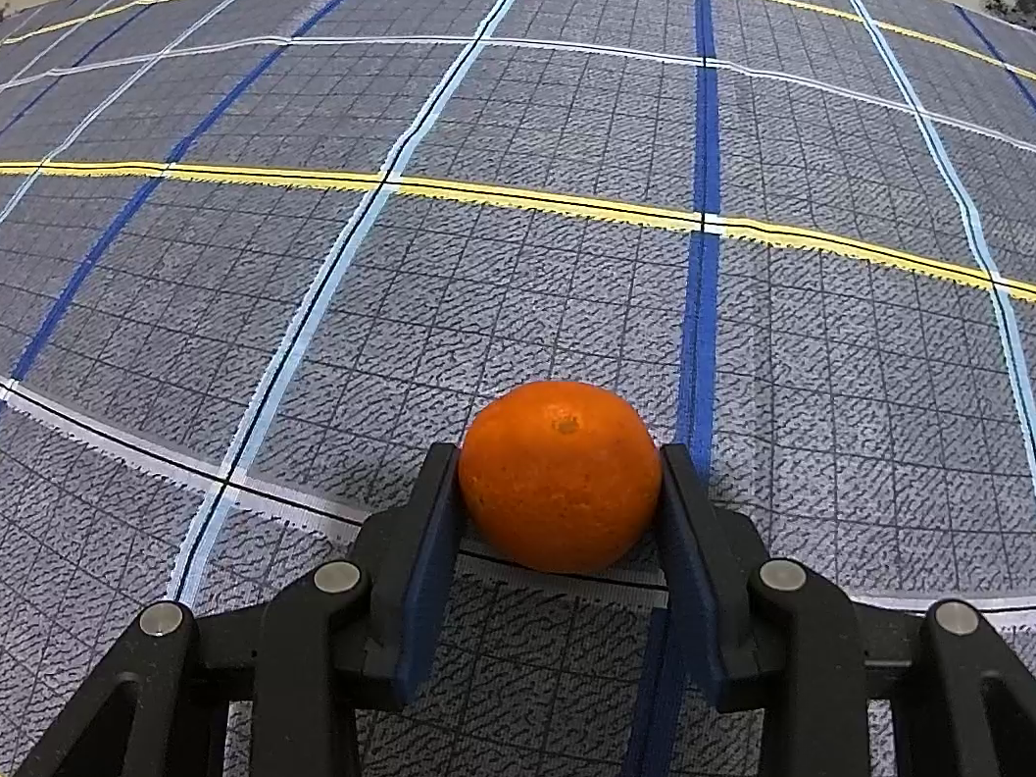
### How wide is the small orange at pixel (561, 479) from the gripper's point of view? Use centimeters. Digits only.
3.6

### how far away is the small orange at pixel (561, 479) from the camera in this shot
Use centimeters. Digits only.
9.6

